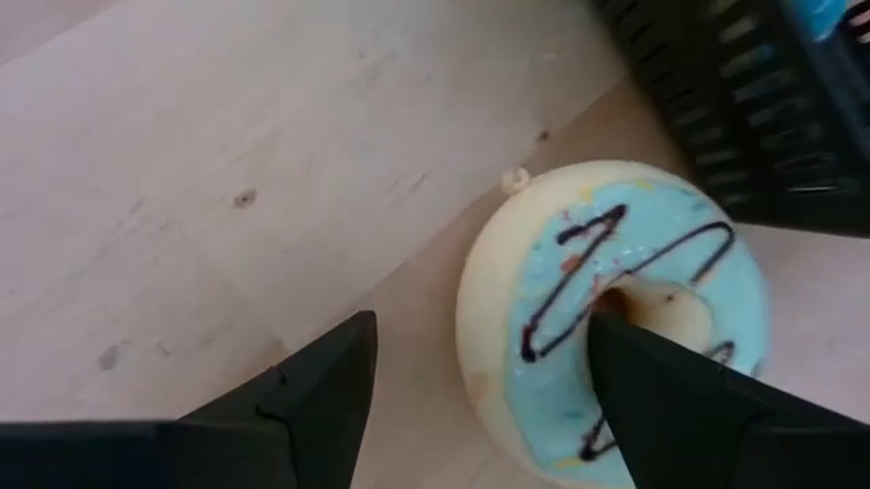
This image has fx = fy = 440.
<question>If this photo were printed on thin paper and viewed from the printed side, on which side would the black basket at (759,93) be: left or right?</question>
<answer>right</answer>
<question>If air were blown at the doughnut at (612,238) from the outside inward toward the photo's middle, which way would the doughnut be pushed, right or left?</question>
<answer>left</answer>
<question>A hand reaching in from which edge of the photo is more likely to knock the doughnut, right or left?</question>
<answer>right</answer>
